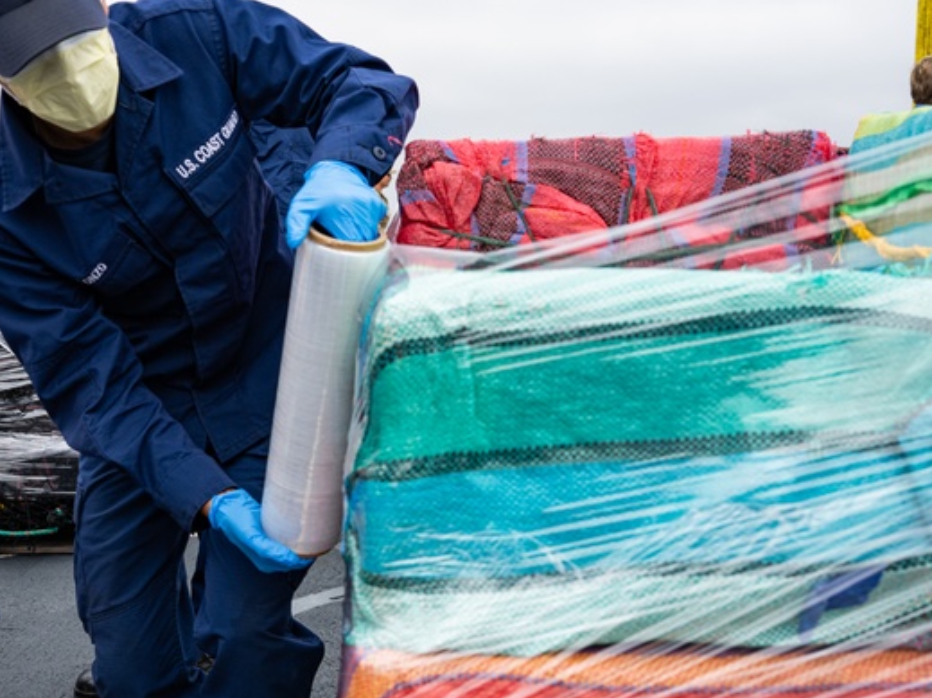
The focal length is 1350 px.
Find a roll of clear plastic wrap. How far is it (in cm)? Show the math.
Position in the image: (316, 392)
Endpoints: (295, 549), (338, 241)
Span in the image = sqrt((338 - 295)**2 + (549 - 241)**2) = 311 px
Real span ~ 39.0 cm
Depth = focal length * real span / span in the image = 1350 * 39.0 / 311 = 169.3 cm
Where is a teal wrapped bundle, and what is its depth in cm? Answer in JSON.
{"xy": [681, 456], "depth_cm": 144.9}
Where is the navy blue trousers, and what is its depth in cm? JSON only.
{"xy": [167, 636], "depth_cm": 231.7}
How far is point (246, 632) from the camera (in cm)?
213.7
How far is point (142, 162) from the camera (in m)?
2.23
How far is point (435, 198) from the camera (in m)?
2.38
